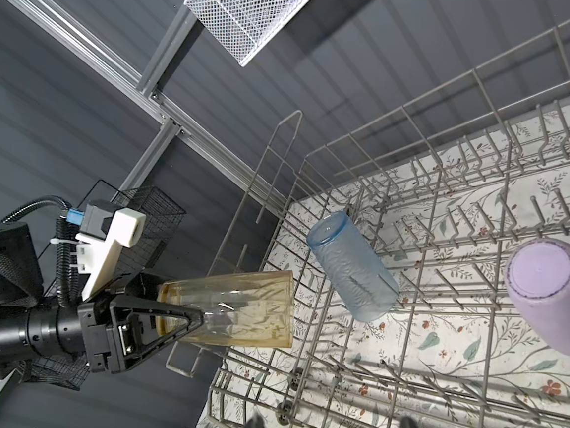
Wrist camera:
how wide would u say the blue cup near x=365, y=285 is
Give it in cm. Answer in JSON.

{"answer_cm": 7.0}

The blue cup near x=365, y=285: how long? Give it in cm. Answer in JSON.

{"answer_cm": 15.3}

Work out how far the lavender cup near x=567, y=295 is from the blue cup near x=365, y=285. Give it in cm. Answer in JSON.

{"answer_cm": 25.2}

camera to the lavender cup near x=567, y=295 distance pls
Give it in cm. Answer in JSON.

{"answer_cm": 23.6}

